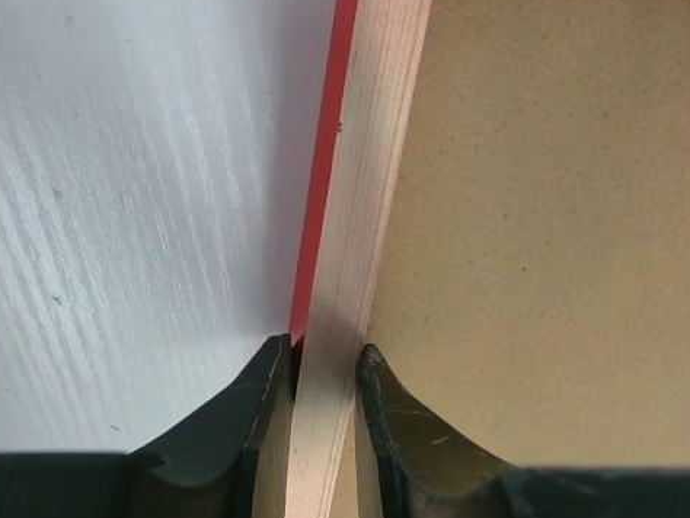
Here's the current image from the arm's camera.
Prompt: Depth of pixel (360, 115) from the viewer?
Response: about 11.9 centimetres

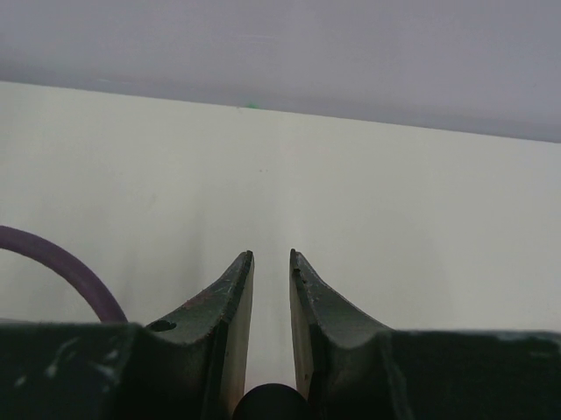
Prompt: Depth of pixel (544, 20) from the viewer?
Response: about 27.8 centimetres

